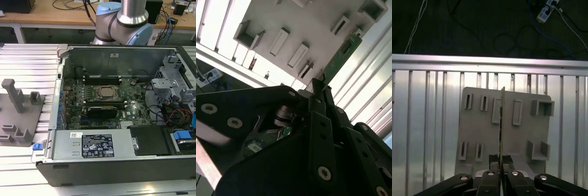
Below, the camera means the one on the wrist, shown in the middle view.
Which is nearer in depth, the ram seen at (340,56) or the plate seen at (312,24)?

the ram

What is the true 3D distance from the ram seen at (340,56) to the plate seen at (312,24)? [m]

~0.195 m

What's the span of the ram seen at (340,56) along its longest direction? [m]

~0.046 m

